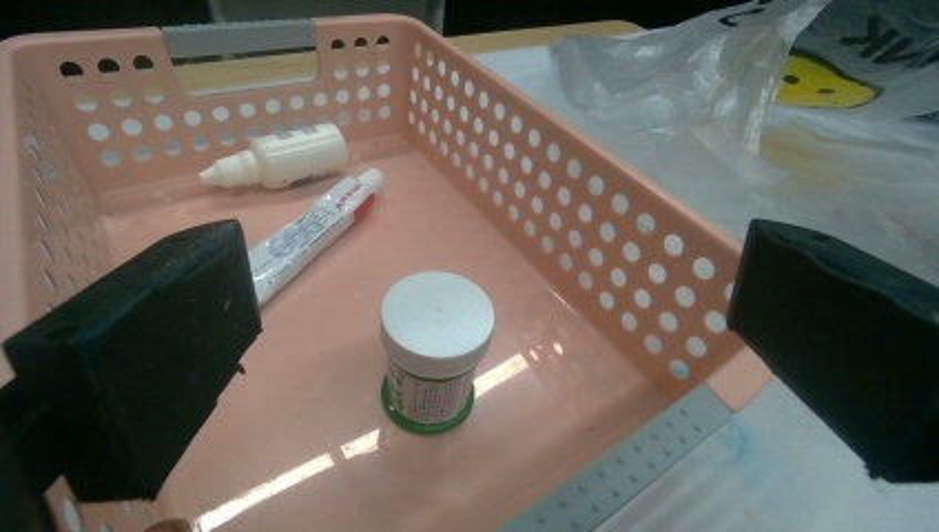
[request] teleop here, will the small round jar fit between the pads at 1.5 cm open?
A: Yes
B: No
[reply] B
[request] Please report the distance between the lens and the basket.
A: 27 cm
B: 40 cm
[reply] A
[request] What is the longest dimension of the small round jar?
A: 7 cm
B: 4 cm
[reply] A
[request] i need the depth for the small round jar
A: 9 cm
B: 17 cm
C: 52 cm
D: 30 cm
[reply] B
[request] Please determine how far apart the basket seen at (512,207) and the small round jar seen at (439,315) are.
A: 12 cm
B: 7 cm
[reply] A
